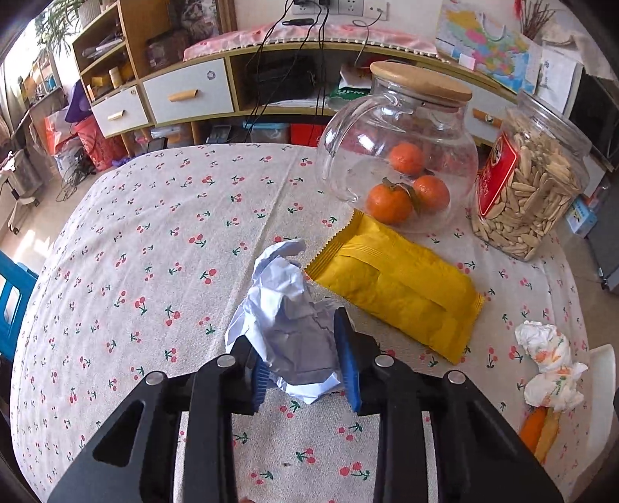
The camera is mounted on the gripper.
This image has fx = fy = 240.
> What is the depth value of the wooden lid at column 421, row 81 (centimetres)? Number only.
12.3
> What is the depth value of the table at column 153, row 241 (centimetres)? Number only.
20.2
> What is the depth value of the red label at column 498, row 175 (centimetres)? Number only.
15.7
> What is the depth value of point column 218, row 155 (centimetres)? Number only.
27.4
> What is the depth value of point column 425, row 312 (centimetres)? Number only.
14.8
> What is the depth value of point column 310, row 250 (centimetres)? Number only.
19.2
